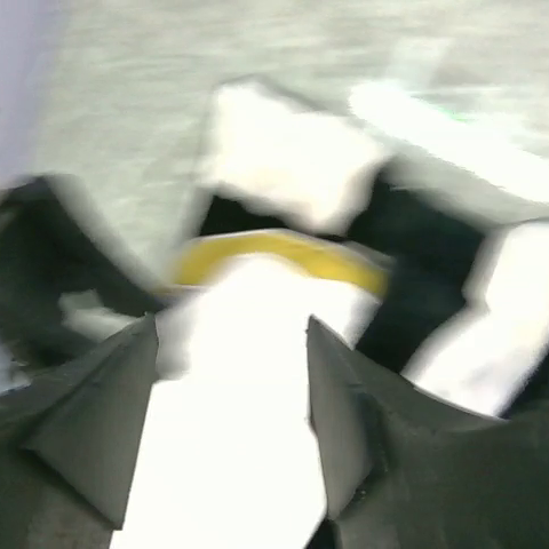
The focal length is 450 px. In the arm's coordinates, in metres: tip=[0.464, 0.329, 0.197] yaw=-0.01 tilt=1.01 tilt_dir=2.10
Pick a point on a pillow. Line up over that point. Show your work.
Pillow: pixel (260, 286)
Going straight down, the gripper lands at: (375, 297)
Offset right in the picture ≈ -0.067 m
Offset up in the picture ≈ 0.002 m
Picture right, in the arm's axes = (cos(yaw), sin(yaw)) = (cos(-0.01), sin(-0.01)) = (1.000, -0.010)
Picture up, in the arm's axes = (-sin(yaw), cos(yaw)) = (0.010, 1.000)
Move = offset right × picture right + offset up × picture up = -0.067 × (1.000, -0.010) + 0.002 × (0.010, 1.000) = (-0.067, 0.003) m
Goal = tip + move = (0.464, 0.329) + (-0.067, 0.003) = (0.397, 0.332) m
Length of the move = √((-0.067)² + 0.003²) = 0.067 m
Lined up already (within 0.02 m)? 0.067 ≥ 0.02, so no
